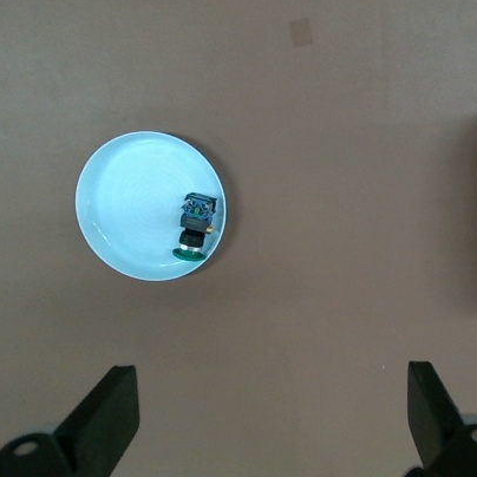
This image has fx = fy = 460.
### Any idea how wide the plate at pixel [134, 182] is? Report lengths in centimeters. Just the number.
18.4

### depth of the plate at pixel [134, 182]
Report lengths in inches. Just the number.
22.3

